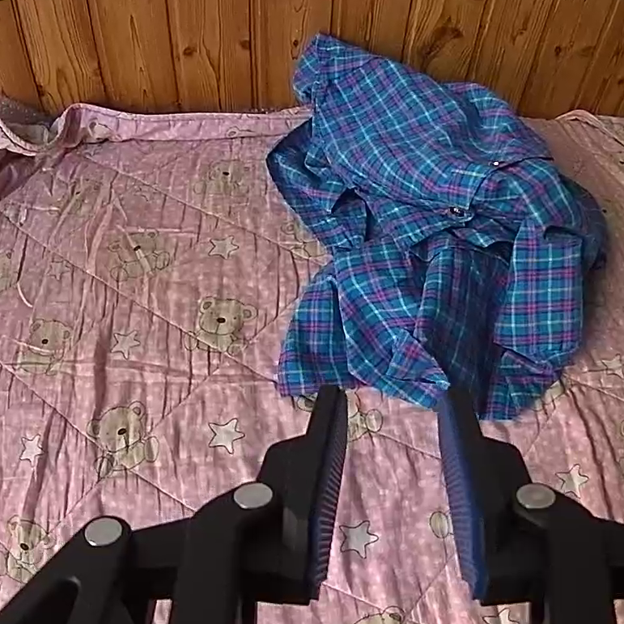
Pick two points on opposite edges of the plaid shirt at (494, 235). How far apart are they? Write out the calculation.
Real size ≈ 29.0 cm
Edges: (297, 214), (603, 248)
Size in pixels = sqrt((603 - 297)^2 + (248 - 214)^2) = 308 px
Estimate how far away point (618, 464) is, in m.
0.365
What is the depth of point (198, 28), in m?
0.473
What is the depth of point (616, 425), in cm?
39.0
